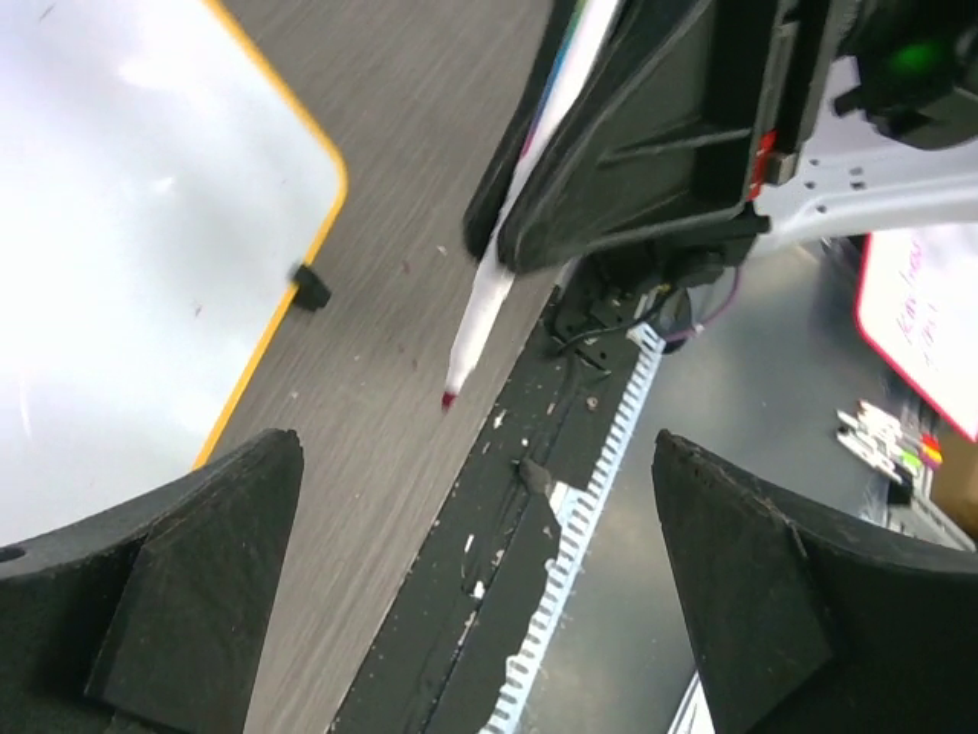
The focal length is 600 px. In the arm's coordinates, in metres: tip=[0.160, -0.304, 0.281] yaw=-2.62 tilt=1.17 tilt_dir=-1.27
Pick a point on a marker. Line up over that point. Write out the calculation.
Marker: pixel (474, 335)
Going straight down, the gripper lands at: (279, 488)
Offset right in the image ≈ 0.002 m
Offset up in the image ≈ 0.030 m
Image right, in the arm's axes = (cos(yaw), sin(yaw)) = (cos(-2.62), sin(-2.62)) = (-0.867, -0.498)
Image up, in the arm's axes = (-sin(yaw), cos(yaw)) = (0.498, -0.867)
Move = offset right × image right + offset up × image up = 0.002 × (-0.867, -0.498) + 0.030 × (0.498, -0.867) = (0.013, -0.027) m
Target = tip + move = (0.160, -0.304) + (0.013, -0.027) = (0.173, -0.331) m
Distance to move = √(0.013² + (-0.027)²) = 0.030 m
Lined up before moving (within 0.02 m)? 0.030 ≥ 0.02, so no
